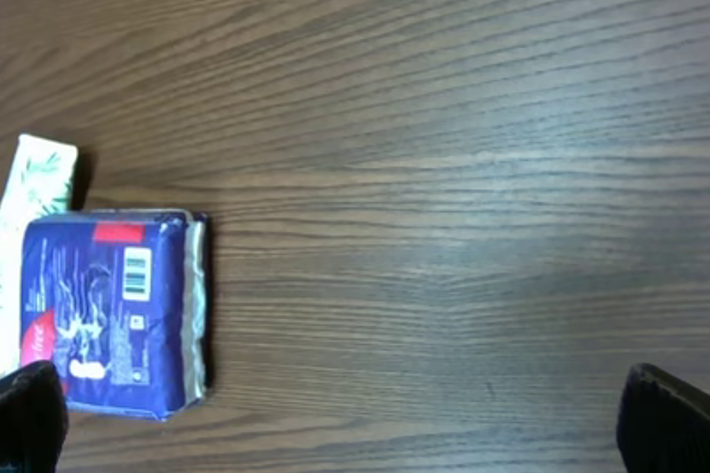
Query: how much do we shift the wrist sideways to center the fingers on the purple packet
Report lengths in metres. Leave out the unit. Use signs: + is right.
Result: -0.147
Query: if the hand moves 0.6 m straight ahead, does it still fall short of the purple packet
Result: No.
